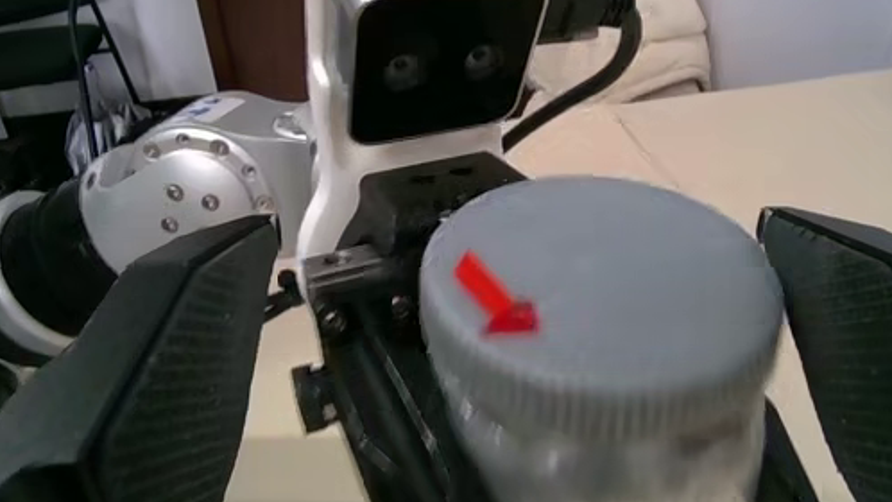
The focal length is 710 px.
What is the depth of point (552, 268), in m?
0.09
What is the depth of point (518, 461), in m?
0.09
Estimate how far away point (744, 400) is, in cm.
8.3
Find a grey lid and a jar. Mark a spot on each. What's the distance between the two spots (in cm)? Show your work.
Grey lid: at (654, 296), depth ≈ 8.7 cm
Jar: at (604, 314), depth ≈ 8.4 cm
Offset in the image plane ≈ 0.7 cm
Depth offset = 8.7 - 8.4 = 0.3 cm
Straight-line distance = √(offset in the image plane² + depth offset²) = √(0.7² + 0.3²) = 0.8 cm
